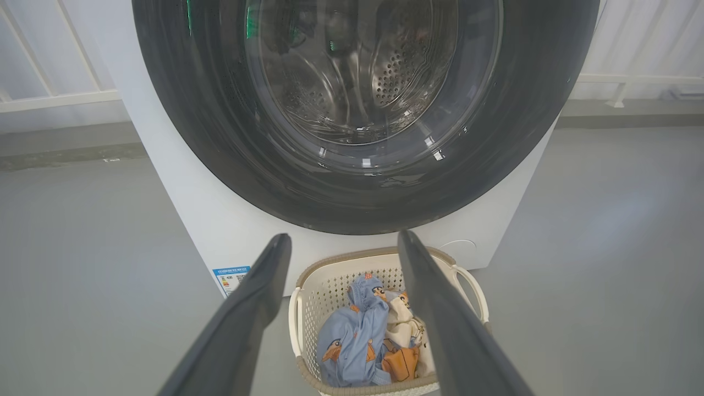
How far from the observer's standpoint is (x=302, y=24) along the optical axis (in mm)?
315

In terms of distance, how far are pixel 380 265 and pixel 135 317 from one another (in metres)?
0.505

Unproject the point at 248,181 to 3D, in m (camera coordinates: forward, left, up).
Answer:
(0.355, 0.133, 0.014)

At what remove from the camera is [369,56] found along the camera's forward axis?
1.179 feet

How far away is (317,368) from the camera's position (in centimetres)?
39.6

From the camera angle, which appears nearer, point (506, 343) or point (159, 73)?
point (159, 73)

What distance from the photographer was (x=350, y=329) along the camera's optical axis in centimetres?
41.9

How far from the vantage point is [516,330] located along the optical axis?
50.9 centimetres

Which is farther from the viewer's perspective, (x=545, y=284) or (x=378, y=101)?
(x=545, y=284)

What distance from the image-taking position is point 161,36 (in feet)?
0.812

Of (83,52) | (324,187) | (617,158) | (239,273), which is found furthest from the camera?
(617,158)

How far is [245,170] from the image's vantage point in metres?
0.347

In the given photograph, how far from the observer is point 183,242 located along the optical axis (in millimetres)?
679

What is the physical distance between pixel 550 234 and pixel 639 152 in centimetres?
78.7

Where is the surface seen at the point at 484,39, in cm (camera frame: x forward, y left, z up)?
(31.9, -16.1, 18.4)

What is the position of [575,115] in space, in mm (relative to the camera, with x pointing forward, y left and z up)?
(1201, -1030, 350)

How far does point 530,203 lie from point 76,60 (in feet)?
4.716

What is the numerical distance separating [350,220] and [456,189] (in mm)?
160

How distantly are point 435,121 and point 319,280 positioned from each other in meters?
0.330

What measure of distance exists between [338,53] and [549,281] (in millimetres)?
646

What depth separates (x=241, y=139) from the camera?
1.084ft

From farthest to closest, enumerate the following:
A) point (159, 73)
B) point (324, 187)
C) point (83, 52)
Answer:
point (83, 52) → point (324, 187) → point (159, 73)
